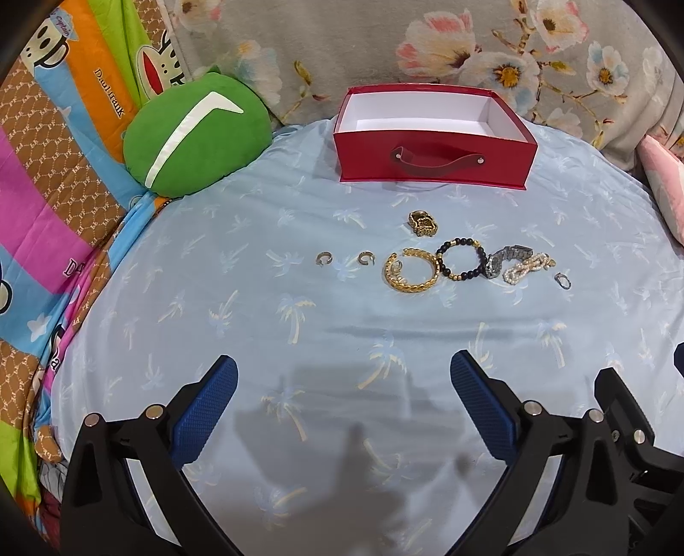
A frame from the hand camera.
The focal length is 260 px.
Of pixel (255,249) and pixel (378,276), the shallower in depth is pixel (378,276).
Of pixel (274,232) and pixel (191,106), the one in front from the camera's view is pixel (274,232).
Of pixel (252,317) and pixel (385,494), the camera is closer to pixel (385,494).
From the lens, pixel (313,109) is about fifty-six centimetres away.
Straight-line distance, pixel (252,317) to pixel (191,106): fifty-one centimetres.
